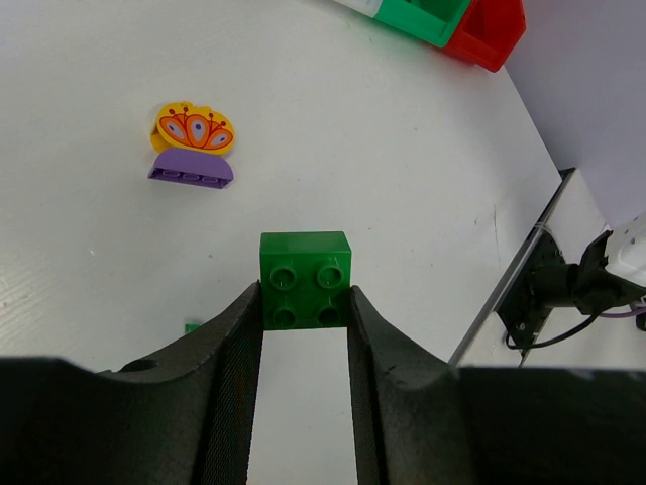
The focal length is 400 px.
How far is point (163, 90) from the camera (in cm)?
34.3
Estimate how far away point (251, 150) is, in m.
0.38
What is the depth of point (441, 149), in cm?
53.8
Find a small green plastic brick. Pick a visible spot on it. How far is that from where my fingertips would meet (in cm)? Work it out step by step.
Where the fingertips would meet: pixel (305, 292), depth ~ 14.9 cm
Small green plastic brick: pixel (304, 265), depth ~ 13.7 cm
Ahead = object depth - fingertip depth = 13.7 - 14.9 = -1.2 cm
Right of the fingertips ~ 0.0 cm
Down from the fingertips ~ -1.1 cm
Straight-line distance = sqrt(ahead**2 + right**2 + down**2) = sqrt((-1.2)**2 + 0.0**2 + (-1.1)**2) = 1.6 cm
